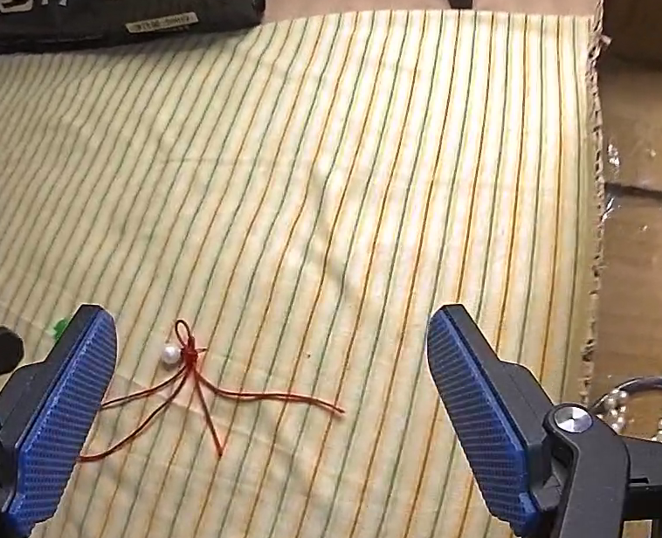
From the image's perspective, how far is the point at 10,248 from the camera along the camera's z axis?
24.6 cm

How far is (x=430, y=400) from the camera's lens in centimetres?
19.1

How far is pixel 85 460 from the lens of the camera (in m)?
0.20

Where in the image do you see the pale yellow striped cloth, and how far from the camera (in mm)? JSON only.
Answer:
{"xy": [284, 150], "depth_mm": 244}

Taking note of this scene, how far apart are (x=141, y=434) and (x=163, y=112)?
0.544ft

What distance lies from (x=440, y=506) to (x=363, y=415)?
45 millimetres

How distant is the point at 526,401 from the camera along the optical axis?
8.8cm

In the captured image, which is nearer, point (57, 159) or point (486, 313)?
point (486, 313)

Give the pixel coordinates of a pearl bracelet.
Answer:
(646,412)

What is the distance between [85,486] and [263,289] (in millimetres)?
113

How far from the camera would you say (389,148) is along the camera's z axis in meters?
0.24

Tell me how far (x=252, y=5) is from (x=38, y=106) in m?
0.15

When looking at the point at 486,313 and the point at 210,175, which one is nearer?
the point at 486,313

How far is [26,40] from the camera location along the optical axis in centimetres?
30.0

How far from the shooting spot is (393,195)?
228 mm

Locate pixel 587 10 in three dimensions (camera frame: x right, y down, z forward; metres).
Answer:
(0.152, -0.139, 0.257)

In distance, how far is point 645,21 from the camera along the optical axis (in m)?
0.20

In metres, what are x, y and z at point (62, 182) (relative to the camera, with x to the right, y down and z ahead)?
(-0.142, -0.042, 0.258)
